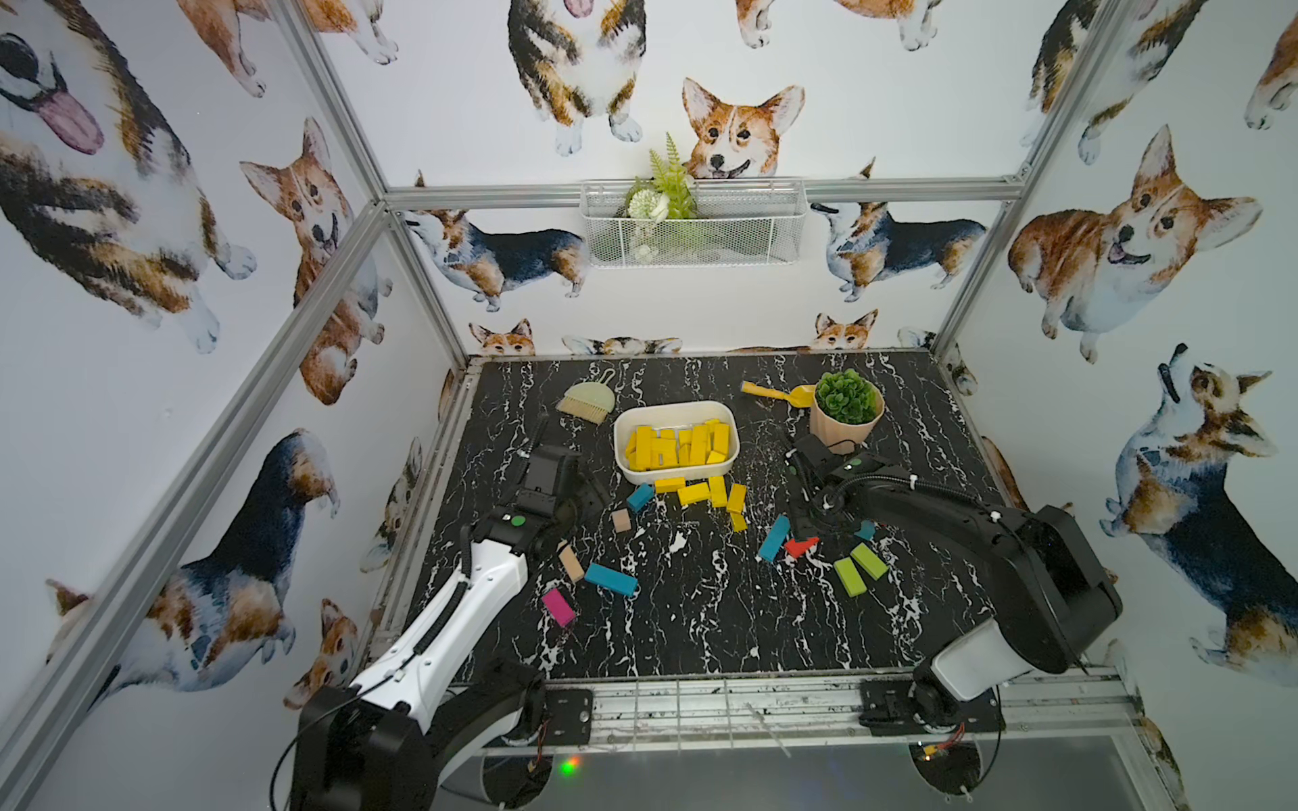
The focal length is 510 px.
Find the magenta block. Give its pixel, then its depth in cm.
(554, 601), 86.2 cm
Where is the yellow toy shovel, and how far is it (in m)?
(800, 397), 1.158 m
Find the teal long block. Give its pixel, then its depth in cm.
(615, 580), 87.9 cm
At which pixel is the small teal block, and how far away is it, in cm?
(641, 495), 97.6 cm
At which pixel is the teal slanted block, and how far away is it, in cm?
(775, 536), 93.8 cm
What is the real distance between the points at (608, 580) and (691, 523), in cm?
18.5
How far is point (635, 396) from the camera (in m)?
1.17
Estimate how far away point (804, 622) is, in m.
0.84
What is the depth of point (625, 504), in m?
0.97
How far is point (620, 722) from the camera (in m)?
0.76
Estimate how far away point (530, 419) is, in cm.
112.8
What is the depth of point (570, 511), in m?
0.69
